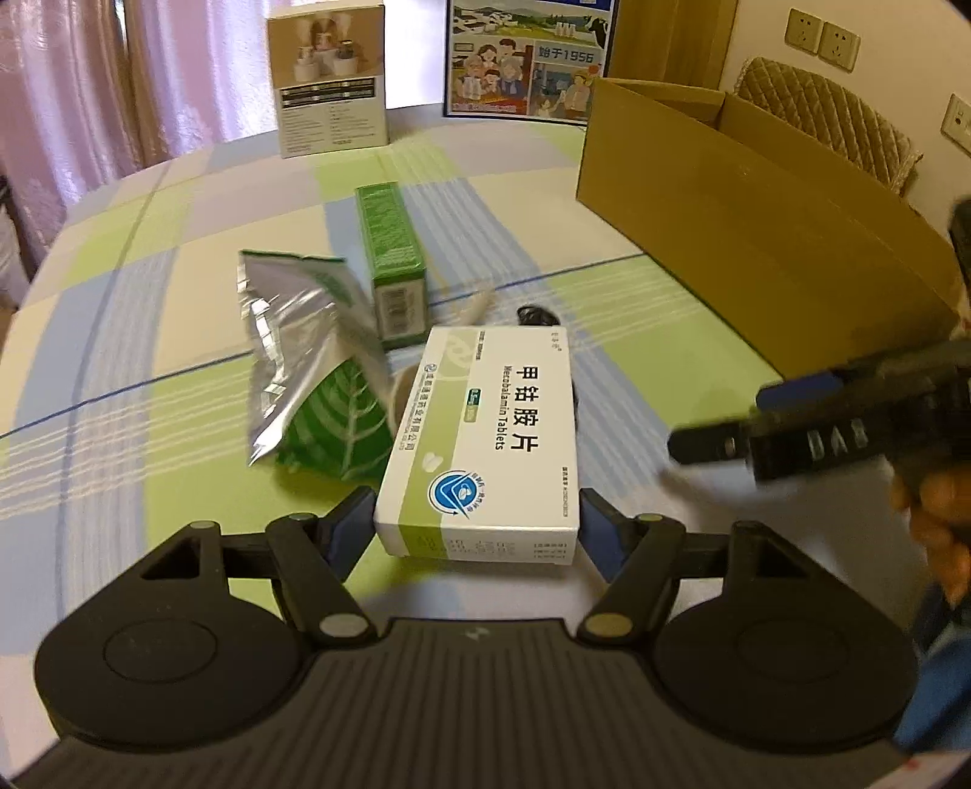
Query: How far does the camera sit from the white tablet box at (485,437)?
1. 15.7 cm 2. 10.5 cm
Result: 1.
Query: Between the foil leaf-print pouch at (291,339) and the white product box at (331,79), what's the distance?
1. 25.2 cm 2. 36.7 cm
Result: 2.
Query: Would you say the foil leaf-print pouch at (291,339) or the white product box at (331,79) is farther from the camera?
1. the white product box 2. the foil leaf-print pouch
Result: 1.
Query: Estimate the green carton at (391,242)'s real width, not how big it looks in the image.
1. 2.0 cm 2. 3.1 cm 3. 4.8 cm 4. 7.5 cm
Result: 2.
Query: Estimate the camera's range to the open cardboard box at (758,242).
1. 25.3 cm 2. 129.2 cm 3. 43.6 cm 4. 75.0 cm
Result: 1.
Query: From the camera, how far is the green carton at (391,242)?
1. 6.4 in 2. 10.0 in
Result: 2.
